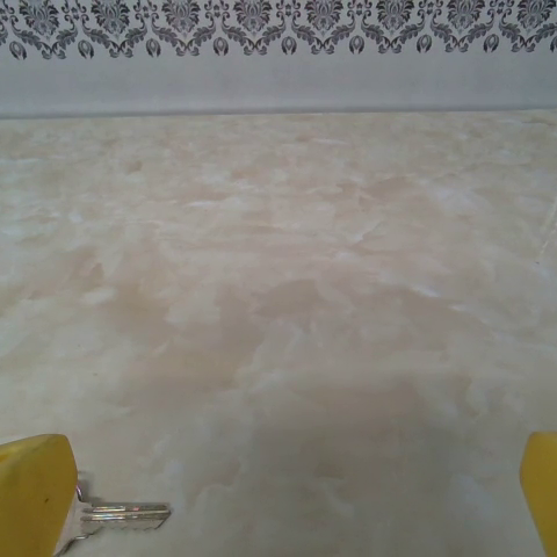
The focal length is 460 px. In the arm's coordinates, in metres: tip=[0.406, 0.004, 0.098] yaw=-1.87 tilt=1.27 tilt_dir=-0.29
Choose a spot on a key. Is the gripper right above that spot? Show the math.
Key: pixel (124, 511)
Where the gripper would land: below the image
Offset right in the image ≈ -0.066 m
Offset up in the image ≈ 0.021 m
Image right, in the arm's axes = (cos(yaw), sin(yaw)) = (cos(-1.87), sin(-1.87)) = (-0.295, -0.956)
Image up, in the arm's axes = (-sin(yaw), cos(yaw)) = (0.956, -0.295)
Move = offset right · image right + offset up · image up = -0.066 · (-0.295, -0.956) + 0.021 · (0.956, -0.295) = (0.040, 0.057) m
Goal = tip + move = (0.406, 0.004) + (0.040, 0.057) = (0.446, 0.061) m
Length of the move = √(0.040² + 0.057²) = 0.070 m
Lined up (within 0.02 m)? 0.070 ≥ 0.02, so no
